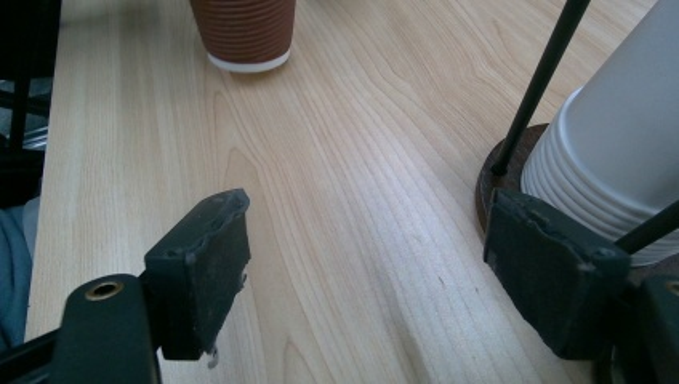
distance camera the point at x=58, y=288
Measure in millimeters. 188 millimeters.
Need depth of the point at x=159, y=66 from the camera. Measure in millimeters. 280 millimeters.
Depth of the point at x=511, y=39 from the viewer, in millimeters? 265 millimeters.
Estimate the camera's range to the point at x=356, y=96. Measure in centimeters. 24.5 centimeters.
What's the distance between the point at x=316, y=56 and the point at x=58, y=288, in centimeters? 22.4 centimeters.
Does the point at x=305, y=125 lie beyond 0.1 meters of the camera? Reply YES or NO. YES.
